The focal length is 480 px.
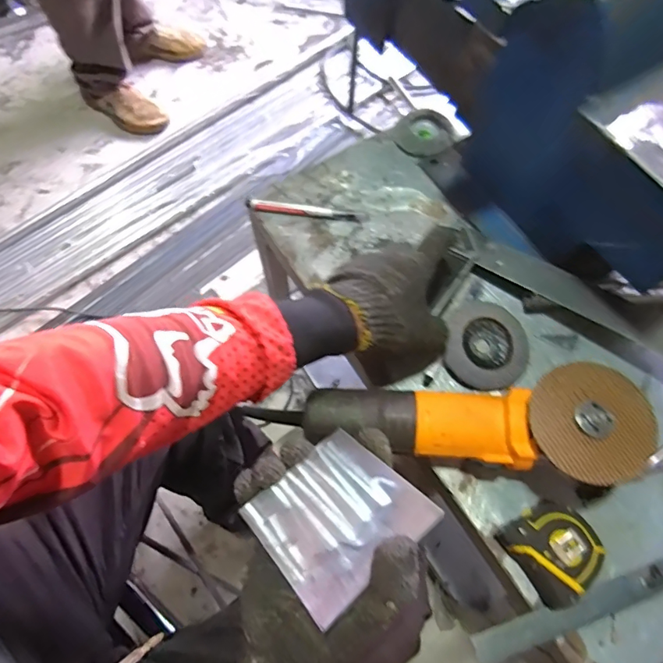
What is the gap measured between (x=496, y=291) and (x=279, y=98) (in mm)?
1049

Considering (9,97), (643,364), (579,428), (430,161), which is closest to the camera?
(579,428)

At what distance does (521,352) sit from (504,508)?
15.8cm

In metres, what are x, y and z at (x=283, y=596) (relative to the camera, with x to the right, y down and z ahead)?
(-0.032, 0.177, 0.320)

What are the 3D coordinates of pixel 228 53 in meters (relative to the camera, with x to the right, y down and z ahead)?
(-0.303, -0.814, 1.404)

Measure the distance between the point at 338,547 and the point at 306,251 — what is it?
344mm

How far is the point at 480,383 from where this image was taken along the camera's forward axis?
48.6cm

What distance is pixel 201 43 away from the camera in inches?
54.85

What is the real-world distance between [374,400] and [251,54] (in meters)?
1.333

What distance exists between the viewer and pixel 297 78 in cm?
135.0

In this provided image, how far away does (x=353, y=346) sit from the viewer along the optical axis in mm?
404

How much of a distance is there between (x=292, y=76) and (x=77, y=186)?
65.7 centimetres

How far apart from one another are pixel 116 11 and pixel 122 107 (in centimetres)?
22.8

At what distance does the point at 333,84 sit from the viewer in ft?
4.345

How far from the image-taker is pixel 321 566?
0.994ft

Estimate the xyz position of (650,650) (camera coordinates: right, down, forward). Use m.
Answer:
(0.269, 0.270, 0.405)

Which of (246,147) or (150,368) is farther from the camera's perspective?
(246,147)

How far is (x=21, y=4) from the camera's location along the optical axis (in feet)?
4.851

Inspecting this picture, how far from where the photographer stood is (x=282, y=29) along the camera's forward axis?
1.431 meters

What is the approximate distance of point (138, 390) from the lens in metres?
0.292

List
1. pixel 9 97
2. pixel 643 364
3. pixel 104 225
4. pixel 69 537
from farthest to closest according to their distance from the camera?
pixel 9 97 → pixel 104 225 → pixel 643 364 → pixel 69 537

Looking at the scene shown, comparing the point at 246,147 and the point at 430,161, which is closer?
the point at 430,161

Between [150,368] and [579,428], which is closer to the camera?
[150,368]
